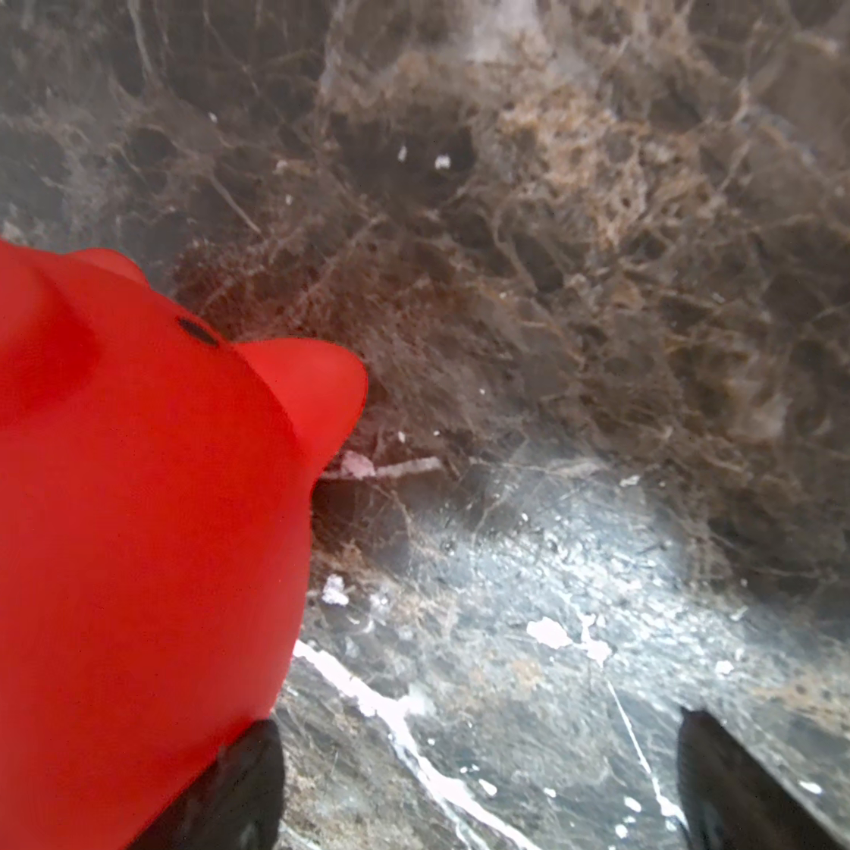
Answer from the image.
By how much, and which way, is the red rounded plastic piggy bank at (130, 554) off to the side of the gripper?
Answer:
left 2 inches
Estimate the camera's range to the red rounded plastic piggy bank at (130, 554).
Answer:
3 inches
